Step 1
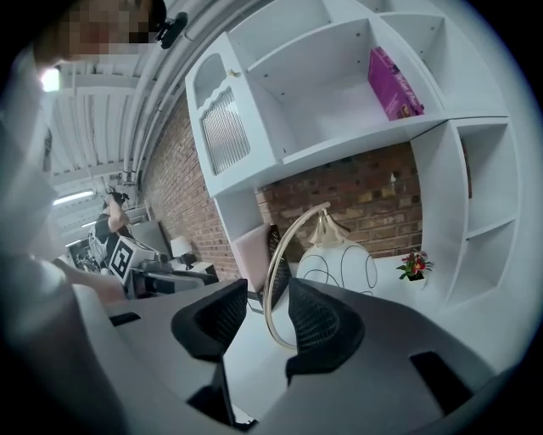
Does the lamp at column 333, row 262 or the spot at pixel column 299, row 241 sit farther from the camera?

The spot at pixel column 299, row 241, by depth.

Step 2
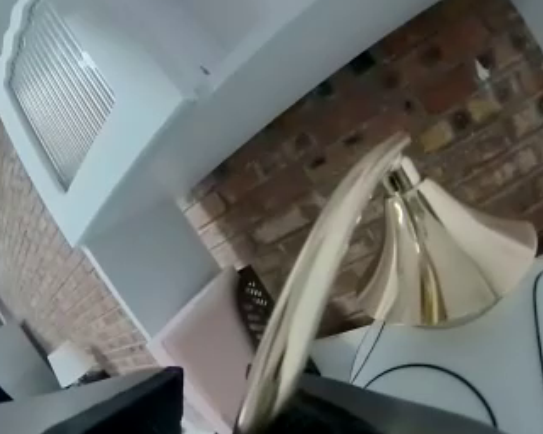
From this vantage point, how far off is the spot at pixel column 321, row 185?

I'd say 20.2 in.

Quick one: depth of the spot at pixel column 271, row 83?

Around 10.5 in.

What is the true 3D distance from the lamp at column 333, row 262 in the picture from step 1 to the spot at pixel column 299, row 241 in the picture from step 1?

Looks like 21.3 in.

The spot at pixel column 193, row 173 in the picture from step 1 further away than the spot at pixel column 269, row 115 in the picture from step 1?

Yes

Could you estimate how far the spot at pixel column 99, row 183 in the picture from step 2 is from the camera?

Its depth is about 9.7 in.

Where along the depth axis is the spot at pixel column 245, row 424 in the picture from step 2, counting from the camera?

2.8 in, roughly.

